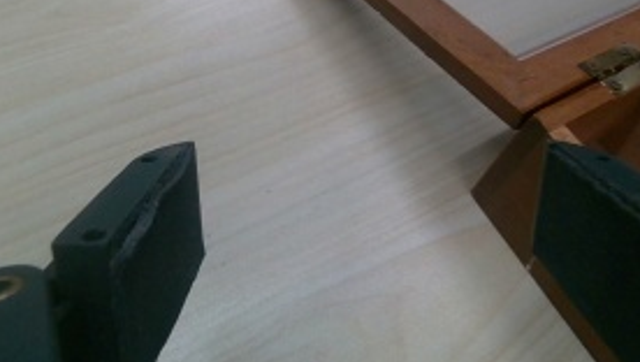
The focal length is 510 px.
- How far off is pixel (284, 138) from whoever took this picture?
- 19.2 cm
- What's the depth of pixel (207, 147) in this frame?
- 18.7 cm
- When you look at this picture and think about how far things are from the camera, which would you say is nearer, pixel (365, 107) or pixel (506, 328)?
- pixel (506, 328)
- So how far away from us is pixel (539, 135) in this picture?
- 14.7 cm
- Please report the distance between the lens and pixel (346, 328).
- 16.2 cm
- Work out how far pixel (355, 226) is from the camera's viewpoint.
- 17.9 cm
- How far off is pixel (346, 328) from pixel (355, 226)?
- 3.5 cm
